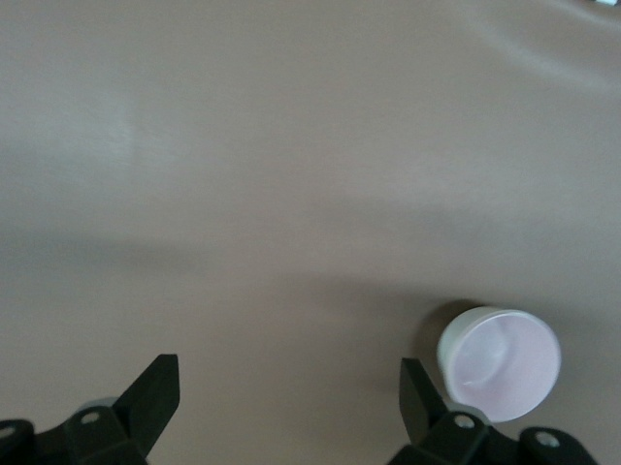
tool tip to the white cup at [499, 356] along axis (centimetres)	23.3
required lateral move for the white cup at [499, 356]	right
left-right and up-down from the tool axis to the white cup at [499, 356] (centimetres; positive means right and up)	[21.0, -8.8]
